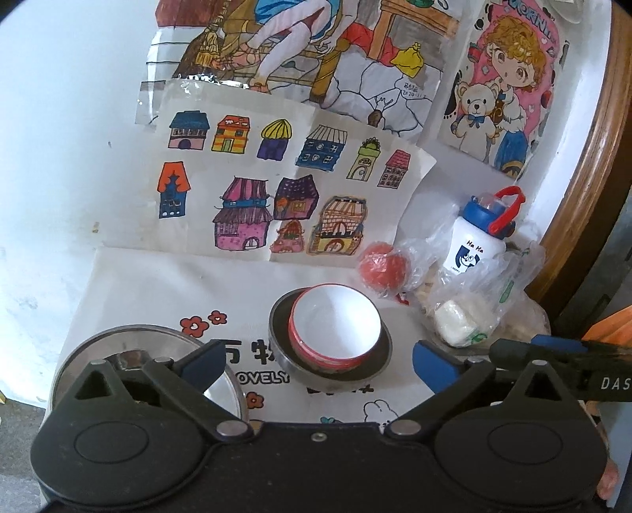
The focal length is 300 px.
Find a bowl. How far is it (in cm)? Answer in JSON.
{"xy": [334, 326], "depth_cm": 28.4}
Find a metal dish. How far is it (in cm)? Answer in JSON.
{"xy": [343, 382], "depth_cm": 24.8}
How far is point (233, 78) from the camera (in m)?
0.271
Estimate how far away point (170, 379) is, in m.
0.082
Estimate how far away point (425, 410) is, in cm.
6.4
